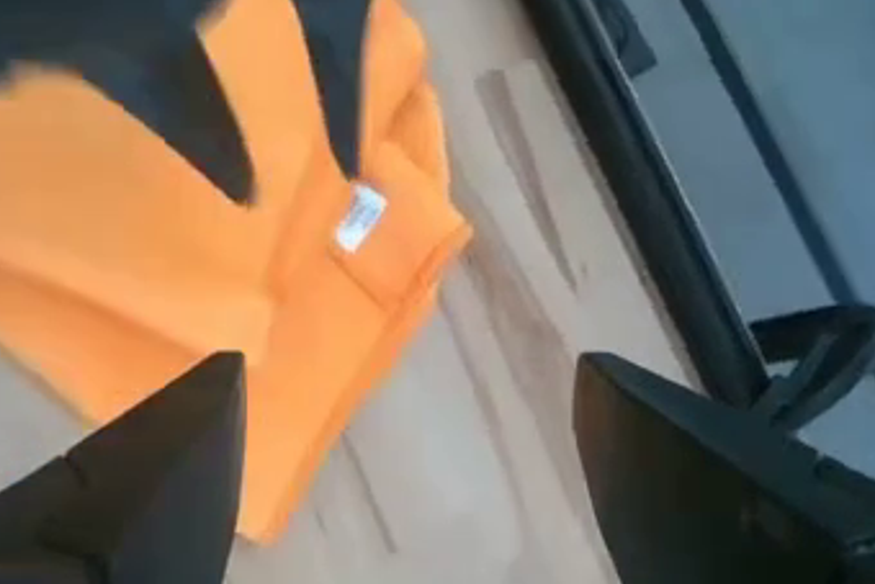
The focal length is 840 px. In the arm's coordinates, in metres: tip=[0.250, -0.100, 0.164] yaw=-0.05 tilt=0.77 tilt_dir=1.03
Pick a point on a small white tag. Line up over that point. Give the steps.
Small white tag: pixel (361, 219)
Spot straight below the gripper: (133, 450)
Offset right in the picture ≈ 0.071 m
Offset up in the picture ≈ 0.082 m
Picture right, in the arm's axes = (cos(yaw), sin(yaw)) = (cos(-0.05), sin(-0.05)) = (0.999, -0.050)
Picture up, in the arm's axes = (-sin(yaw), cos(yaw)) = (0.050, 0.999)
Move = offset right × picture right + offset up × picture up = 0.071 × (0.999, -0.050) + 0.082 × (0.050, 0.999) = (0.075, 0.078) m
New position = tip + move = (0.250, -0.100) + (0.075, 0.078) = (0.325, -0.022) m
Length of the move = √(0.075² + 0.078²) = 0.108 m
Lined up before moving (within 0.02 m)? 0.108 ≥ 0.02, so no
